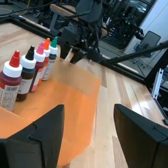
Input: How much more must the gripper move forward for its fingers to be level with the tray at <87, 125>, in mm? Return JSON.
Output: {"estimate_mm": 133}
